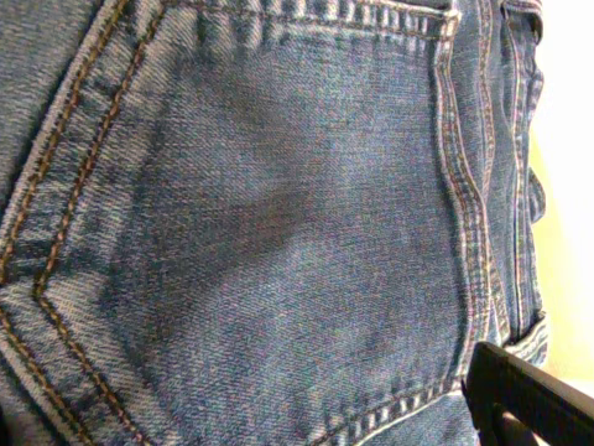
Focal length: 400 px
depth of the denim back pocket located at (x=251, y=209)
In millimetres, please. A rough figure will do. ~98 millimeters
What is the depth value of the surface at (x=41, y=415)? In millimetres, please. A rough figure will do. ~67 millimeters
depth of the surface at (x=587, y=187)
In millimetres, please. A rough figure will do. ~425 millimeters
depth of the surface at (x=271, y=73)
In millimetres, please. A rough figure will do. ~98 millimeters
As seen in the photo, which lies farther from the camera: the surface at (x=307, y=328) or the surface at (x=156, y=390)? The surface at (x=307, y=328)
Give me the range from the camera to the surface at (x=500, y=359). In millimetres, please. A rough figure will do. ~85 millimeters
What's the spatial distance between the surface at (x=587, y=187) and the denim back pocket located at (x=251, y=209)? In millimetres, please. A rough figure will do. ~451 millimeters
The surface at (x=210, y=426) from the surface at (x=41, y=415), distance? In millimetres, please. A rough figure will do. ~34 millimeters
